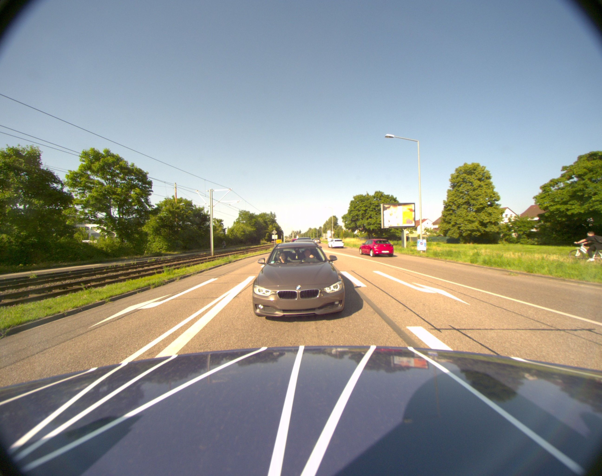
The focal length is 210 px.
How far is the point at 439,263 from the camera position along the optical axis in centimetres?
1320

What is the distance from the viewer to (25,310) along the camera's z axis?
228 inches

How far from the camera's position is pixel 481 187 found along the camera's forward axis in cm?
3672

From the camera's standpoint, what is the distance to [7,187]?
51.2 feet

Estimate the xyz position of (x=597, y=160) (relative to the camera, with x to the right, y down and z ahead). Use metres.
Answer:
(35.19, -9.46, 25.23)

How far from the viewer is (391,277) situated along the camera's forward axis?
868 cm

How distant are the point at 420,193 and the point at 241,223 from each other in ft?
211

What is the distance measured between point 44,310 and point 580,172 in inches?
1593

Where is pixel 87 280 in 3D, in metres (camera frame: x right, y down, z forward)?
(-10.98, 2.03, 10.80)

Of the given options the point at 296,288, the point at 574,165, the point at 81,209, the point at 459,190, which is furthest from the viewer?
the point at 459,190

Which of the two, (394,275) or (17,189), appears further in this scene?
(17,189)

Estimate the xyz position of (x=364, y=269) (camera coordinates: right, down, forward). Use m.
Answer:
(3.18, 1.52, 10.89)

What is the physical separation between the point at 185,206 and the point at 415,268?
118ft

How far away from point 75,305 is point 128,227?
22256 mm

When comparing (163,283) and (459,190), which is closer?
(163,283)

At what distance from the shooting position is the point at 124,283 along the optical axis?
31.8 ft

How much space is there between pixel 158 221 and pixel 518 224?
190 feet

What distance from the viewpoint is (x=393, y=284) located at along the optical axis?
24.2 ft

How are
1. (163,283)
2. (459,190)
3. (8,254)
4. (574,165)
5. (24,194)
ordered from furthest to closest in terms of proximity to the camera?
(459,190), (574,165), (24,194), (8,254), (163,283)

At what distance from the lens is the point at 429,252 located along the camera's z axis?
17071 mm

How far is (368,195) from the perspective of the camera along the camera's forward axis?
67146mm

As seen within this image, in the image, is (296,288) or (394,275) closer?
(296,288)

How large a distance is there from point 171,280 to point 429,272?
1166 cm
